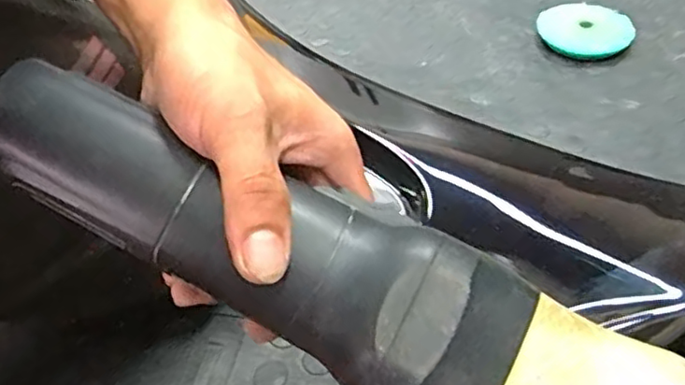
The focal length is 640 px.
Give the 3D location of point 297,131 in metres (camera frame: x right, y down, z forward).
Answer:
(-0.018, -0.024, 0.253)

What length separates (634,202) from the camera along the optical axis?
1.437ft

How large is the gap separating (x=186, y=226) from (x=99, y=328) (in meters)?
0.26

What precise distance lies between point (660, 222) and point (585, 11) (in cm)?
35.1

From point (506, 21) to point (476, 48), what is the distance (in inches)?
2.42

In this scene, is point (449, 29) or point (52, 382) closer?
point (52, 382)

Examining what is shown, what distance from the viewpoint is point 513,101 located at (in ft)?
2.08

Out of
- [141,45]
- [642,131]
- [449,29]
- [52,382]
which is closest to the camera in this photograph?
[141,45]

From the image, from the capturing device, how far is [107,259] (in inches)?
19.15

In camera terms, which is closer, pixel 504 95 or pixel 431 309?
pixel 431 309

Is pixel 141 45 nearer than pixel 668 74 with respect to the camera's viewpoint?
Yes

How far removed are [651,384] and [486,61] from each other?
50.9 centimetres

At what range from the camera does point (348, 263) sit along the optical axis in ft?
0.76

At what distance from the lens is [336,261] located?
23.5 cm

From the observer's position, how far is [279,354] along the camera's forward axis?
458 millimetres

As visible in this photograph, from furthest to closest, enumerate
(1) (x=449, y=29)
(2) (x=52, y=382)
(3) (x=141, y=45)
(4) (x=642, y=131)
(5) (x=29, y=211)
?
(1) (x=449, y=29) → (4) (x=642, y=131) → (2) (x=52, y=382) → (5) (x=29, y=211) → (3) (x=141, y=45)

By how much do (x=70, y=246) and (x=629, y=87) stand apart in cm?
53.2

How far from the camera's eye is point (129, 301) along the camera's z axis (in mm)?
477

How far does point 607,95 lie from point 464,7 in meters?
0.22

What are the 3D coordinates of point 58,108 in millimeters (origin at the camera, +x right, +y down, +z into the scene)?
(-117, -34, 260)

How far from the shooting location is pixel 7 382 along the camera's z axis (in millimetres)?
432

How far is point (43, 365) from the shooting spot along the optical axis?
1.460 feet

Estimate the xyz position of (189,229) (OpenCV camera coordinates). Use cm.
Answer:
(-5.9, 1.4, 24.4)
